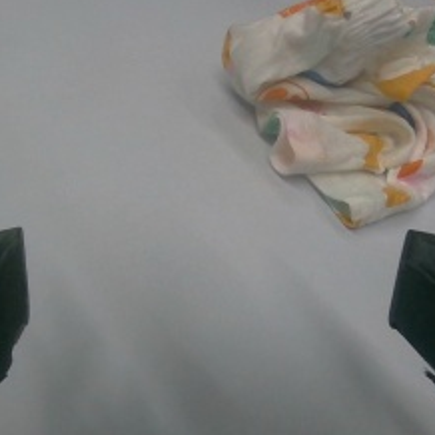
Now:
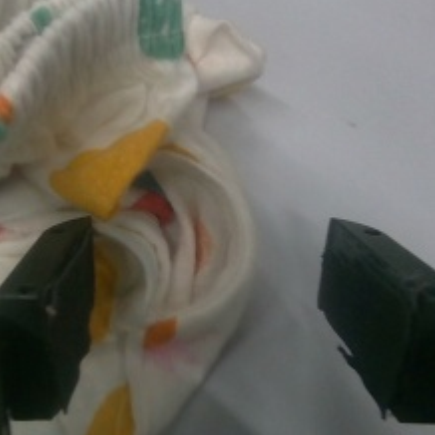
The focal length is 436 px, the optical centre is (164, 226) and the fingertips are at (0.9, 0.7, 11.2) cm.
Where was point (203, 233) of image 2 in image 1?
[430, 133]
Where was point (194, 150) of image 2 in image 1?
out of view
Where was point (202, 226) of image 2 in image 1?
[430, 130]
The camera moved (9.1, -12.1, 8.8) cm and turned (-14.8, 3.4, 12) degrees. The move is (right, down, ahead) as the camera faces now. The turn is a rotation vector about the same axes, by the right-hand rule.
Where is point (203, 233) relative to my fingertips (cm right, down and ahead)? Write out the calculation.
Same point in image 1: (430, 133)
Lens distortion: small
Without the rotation = (430, 133) rotated by (14.8, -3.4, -12) degrees = (384, -46)
Disparity in y = -46 - 233 = -279 px
Pixels from centre = -46 - 226 = -272 px
Depth = (focal length * move down - pixels from centre * move ahead) / disparity = (436 * (-12.1) - (-272) * 8.8) / (-279) = (-5275.6 - (-2393.6)) / (-279) = -2882 / (-279) = 10.3 cm
Right of the camera = (x - centre x) * depth / focal length = (203 - 164) * 10.3 / 436 = 0.9 cm
Down from the camera = (y - centre y) * depth / focal length = (233 - 226) * 10.3 / 436 = 0.2 cm
From the fingertips = (right, down, depth) - fingertips = (0.9, 0.2, 10.3) - (0.9, 0.7, 11.2) = (0.0, -0.5, -0.9) cm
If I closed now, would that point be between the fingertips? yes
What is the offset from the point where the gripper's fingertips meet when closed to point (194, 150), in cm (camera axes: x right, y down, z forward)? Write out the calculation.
Same point in image 1: out of view, so can't triangulate
Depth by eye: about 10.1 cm
Right of the camera = (x - centre x) * depth / focal length = (194 - 164) * 10.1 / 436 = 0.7 cm
Down from the camera = (y - centre y) * depth / focal length = (150 - 226) * 10.1 / 436 = -1.8 cm
From the fingertips = (right, down, depth) - fingertips = (0.7, -1.8, 10.1) - (0.9, 0.7, 11.2) = (-0.2, -2.5, -1.1) cm
If I closed now, would that point be between the fingertips? no
